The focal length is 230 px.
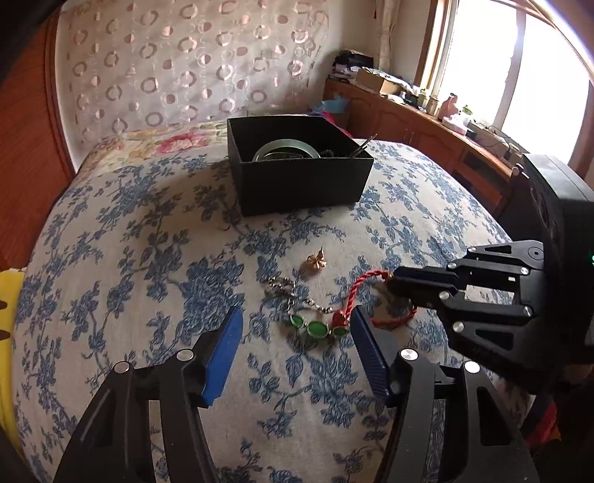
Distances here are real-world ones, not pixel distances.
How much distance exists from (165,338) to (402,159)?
420 mm

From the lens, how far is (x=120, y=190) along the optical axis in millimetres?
215

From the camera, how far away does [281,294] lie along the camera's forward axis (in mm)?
158

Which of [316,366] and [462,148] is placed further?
[462,148]

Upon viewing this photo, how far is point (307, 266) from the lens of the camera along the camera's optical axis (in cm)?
17.7

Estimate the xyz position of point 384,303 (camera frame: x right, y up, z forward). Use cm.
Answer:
(6.7, -3.8, 16.3)

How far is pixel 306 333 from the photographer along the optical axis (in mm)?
142

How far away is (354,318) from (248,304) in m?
0.074

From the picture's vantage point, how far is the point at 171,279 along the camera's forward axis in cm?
15.3

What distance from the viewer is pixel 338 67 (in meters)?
1.595

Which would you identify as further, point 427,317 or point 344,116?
point 344,116

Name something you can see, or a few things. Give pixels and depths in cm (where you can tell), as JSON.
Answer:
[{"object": "green-stone chain bracelet", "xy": [316, 329]}, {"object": "black box", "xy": [303, 186], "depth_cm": 19.7}, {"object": "small gold trinket", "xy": [316, 261], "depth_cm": 17.5}, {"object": "red cord", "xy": [352, 297]}]

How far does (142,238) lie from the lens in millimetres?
173

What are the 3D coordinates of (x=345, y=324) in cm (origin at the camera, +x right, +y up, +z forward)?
(3.2, -4.7, 14.4)

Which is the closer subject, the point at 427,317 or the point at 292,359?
the point at 292,359

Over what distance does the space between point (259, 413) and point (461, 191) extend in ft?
1.429

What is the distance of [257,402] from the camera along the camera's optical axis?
0.109m

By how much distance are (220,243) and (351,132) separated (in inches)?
75.88
